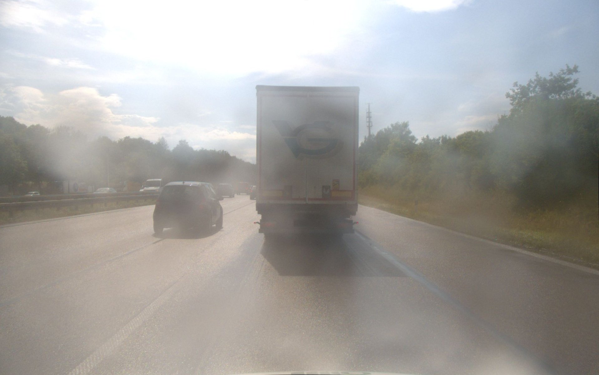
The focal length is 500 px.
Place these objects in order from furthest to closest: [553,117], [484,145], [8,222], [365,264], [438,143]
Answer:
[438,143] > [484,145] > [553,117] > [8,222] > [365,264]

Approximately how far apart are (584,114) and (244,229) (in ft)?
71.7

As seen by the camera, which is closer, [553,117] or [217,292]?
[217,292]

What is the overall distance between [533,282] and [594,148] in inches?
779

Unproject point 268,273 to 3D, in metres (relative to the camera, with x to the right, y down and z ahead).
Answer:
(-0.62, 1.46, 8.65)

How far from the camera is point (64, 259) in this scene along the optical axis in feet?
33.2

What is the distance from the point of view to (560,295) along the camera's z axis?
711cm

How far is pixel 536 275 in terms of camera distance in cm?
898

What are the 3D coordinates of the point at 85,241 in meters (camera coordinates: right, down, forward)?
(-5.61, 1.38, 12.88)

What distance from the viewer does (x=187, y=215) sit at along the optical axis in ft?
49.1

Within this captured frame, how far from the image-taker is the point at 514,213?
27.1 meters

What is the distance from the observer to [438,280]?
830cm

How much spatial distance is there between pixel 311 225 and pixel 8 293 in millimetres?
7135

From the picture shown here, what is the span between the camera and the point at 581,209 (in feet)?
72.3

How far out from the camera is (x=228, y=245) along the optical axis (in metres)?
12.2

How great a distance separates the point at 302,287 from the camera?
7422 millimetres

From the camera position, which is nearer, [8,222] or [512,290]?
[512,290]

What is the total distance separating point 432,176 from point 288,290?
4513 centimetres

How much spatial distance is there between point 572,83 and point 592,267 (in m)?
26.7

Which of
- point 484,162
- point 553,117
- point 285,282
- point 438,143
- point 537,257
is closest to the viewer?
point 285,282

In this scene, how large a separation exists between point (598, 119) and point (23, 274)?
1030 inches

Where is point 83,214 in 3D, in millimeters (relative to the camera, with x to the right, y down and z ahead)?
(-10805, 1416, 24604)

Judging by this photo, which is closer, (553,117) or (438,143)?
(553,117)
